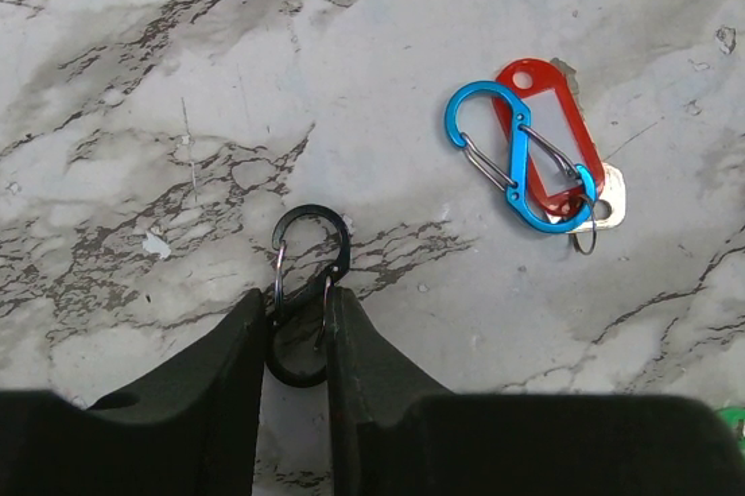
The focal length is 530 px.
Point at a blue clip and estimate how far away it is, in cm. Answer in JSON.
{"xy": [513, 183], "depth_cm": 14.9}
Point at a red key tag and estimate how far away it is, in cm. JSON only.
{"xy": [535, 80], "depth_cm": 15.7}
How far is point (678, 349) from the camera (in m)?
0.15
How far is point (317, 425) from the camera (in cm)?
15.1
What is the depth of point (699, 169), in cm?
15.8
